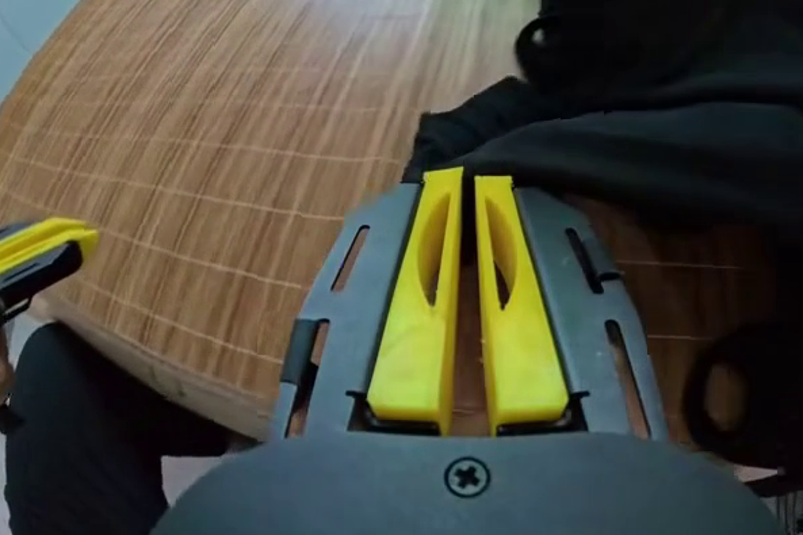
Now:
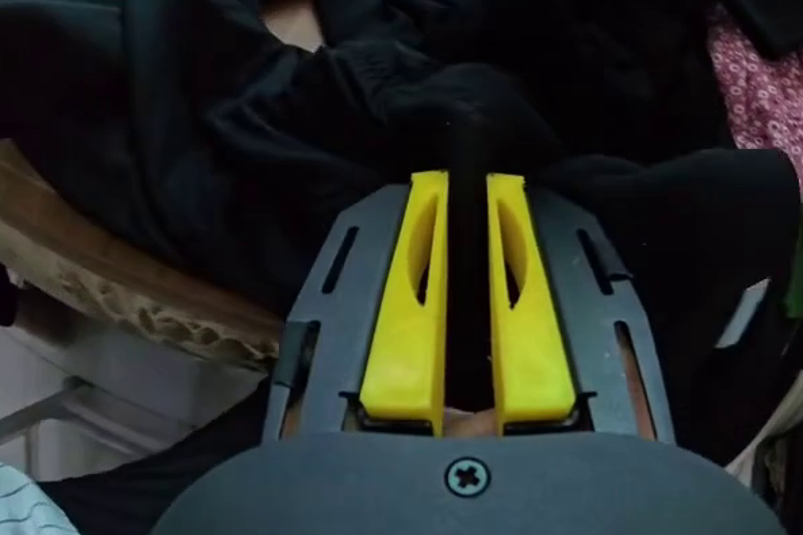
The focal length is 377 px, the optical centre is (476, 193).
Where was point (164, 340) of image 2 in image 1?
hidden
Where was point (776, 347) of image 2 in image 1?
out of view
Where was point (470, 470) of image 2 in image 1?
on the gripper
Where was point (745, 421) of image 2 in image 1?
out of view
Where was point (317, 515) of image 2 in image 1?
on the gripper
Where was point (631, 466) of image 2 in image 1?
on the gripper
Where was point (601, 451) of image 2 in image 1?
on the gripper
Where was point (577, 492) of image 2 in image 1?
on the gripper
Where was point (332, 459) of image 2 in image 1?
on the gripper
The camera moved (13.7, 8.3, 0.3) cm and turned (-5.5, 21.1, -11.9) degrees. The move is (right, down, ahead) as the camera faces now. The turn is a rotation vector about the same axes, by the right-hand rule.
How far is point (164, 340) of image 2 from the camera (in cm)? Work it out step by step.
Match in image 1: hidden, so can't triangulate
Estimated depth ~ 25.4 cm
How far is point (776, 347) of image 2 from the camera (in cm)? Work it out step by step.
Match in image 1: out of view, so can't triangulate
Estimated depth ~ 34.0 cm
